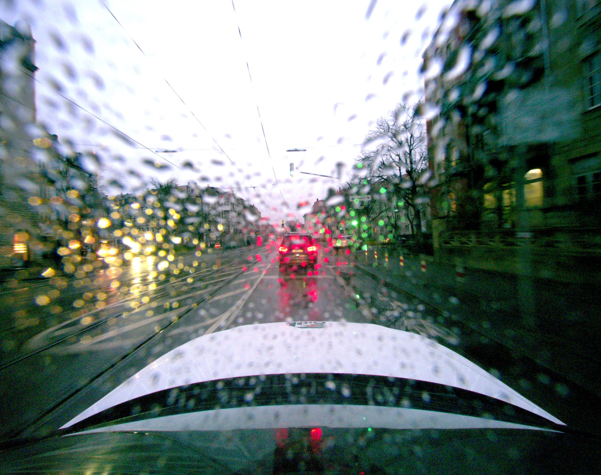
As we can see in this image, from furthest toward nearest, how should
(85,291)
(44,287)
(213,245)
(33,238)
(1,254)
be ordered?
(213,245)
(33,238)
(1,254)
(44,287)
(85,291)

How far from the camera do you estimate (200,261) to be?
85.0ft

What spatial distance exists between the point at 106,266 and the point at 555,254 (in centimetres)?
2473

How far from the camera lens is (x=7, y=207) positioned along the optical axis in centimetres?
1543

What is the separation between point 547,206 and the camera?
9338mm

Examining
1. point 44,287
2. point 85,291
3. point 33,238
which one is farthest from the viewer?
point 33,238

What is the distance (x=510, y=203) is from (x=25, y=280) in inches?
1057

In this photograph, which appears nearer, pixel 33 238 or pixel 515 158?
pixel 515 158

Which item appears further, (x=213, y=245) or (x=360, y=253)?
(x=213, y=245)

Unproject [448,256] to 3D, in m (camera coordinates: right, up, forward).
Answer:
(6.13, -0.86, 9.58)

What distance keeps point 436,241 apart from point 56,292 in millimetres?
14889

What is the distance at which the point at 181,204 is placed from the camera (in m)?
37.2

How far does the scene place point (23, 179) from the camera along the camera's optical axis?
16518 millimetres

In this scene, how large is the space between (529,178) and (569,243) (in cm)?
966

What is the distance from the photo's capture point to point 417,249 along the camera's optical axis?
545 inches

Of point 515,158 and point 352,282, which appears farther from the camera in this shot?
point 352,282

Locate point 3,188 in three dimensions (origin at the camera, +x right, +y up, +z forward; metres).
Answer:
(-20.54, 3.19, 15.34)

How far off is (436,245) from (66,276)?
801 inches

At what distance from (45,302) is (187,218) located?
38544 mm

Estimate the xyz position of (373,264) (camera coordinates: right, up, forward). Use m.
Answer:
(3.00, -1.24, 9.76)

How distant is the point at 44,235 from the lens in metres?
18.1

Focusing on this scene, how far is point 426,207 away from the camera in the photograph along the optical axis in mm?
11600

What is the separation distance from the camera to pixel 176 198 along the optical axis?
38407mm
